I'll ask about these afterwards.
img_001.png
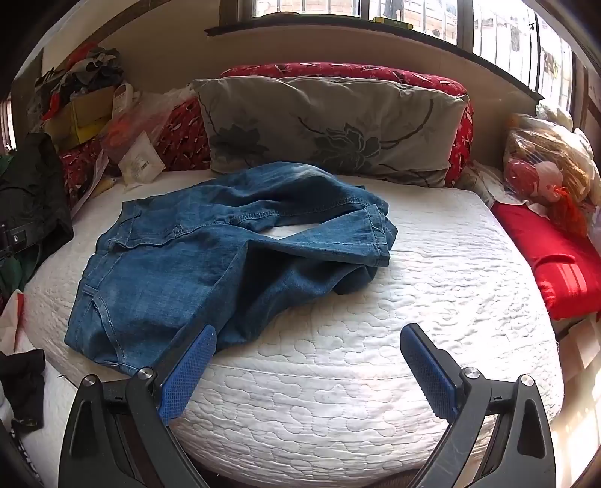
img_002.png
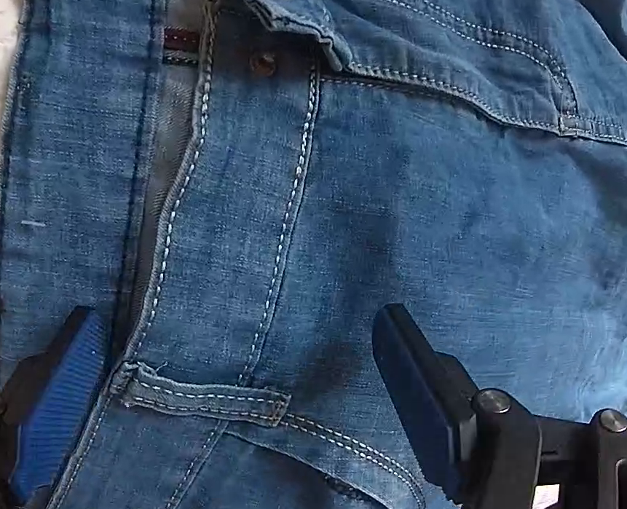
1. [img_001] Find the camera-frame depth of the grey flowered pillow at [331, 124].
43.8 cm from the camera.
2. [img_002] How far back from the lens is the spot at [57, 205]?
Close to 9.9 cm.
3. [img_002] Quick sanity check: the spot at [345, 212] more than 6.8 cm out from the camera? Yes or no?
yes
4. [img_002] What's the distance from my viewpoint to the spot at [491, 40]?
15.6 cm or so.
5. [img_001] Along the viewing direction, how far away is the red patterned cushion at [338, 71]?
It's roughly 43.6 cm from the lens.
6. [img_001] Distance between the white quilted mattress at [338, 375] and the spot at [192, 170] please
Straight line: 69.9 cm.
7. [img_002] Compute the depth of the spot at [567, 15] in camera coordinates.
About 17.4 cm from the camera.
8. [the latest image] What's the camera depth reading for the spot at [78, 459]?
11.1 cm or so.
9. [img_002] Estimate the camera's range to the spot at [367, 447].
Somewhere near 13.9 cm.
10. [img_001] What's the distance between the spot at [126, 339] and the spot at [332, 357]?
Straight line: 24.4 cm.
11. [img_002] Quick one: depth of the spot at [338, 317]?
Maybe 13.3 cm.
